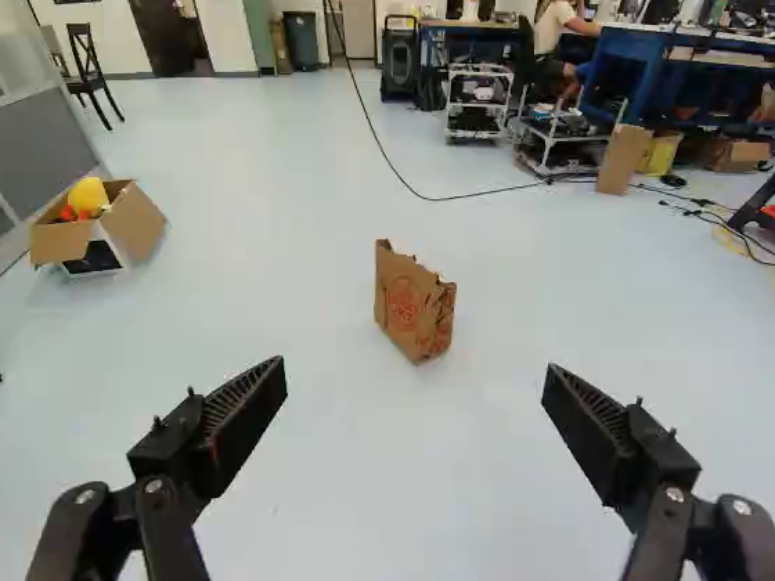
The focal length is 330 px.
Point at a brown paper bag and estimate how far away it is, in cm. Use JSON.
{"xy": [413, 305], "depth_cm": 121.4}
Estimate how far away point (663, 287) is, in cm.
164.9
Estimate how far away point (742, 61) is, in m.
2.335
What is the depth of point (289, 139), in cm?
329.4
